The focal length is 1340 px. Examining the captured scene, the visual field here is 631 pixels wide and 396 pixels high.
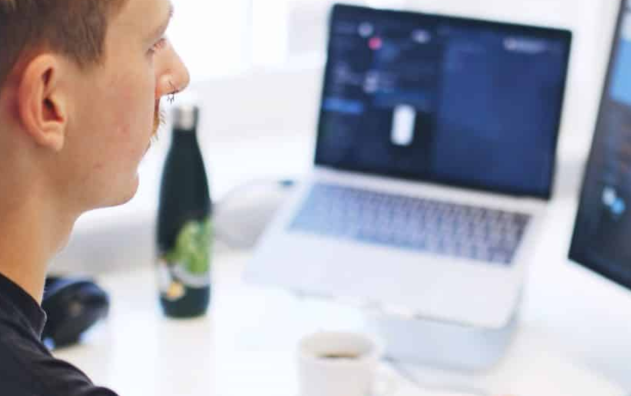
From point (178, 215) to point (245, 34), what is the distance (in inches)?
25.0

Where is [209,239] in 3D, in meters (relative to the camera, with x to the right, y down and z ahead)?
(-0.14, 0.06, 1.81)

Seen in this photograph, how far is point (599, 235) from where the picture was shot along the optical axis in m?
1.67

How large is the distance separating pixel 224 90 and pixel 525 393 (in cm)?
92

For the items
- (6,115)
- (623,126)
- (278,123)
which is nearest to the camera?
(6,115)

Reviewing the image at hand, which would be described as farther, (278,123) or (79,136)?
(278,123)

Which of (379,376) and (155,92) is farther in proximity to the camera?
(379,376)

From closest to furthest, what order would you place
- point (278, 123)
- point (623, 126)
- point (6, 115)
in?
point (6, 115), point (623, 126), point (278, 123)

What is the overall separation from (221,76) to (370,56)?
0.53 metres

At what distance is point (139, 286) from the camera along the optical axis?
6.32 ft

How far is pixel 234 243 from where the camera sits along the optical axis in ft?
6.80

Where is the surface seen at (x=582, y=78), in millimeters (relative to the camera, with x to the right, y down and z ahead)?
(494, -223, 2458)

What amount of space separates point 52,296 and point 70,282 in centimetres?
4

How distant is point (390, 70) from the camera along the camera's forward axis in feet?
6.05

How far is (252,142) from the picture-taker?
2365 millimetres

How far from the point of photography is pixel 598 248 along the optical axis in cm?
168

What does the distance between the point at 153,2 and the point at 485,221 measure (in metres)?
0.87

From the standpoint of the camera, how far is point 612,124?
5.40ft

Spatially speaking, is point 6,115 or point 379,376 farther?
point 379,376

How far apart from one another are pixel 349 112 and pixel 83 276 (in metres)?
0.42

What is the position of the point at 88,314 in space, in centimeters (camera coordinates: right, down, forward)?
(-28, 15, 172)

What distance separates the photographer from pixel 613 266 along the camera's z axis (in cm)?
165

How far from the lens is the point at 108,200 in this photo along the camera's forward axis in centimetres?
105
